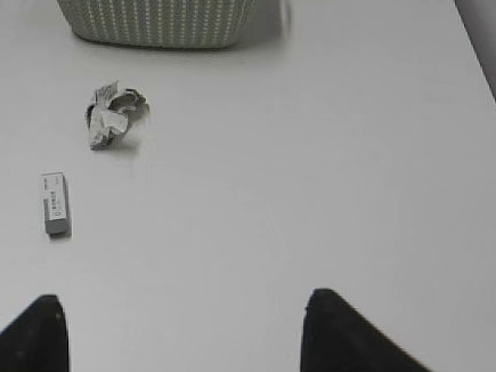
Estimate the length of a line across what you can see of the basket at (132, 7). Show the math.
True size ≈ 17.2 cm
Edge pixels: (61, 8), (251, 8)
Apparent size = 251 − 61 = 190 px
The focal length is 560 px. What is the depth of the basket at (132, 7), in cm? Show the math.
Distance = focal length × true size ÷ apparent size = 560 × 17.2 ÷ 190 = 50.7 cm
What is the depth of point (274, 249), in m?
0.405
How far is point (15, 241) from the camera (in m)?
0.400
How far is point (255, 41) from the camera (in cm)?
55.4
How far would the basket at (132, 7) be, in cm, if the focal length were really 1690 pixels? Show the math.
Distance = focal length × true size ÷ apparent size = 1690 × 17.2 ÷ 190 = 153.0 cm
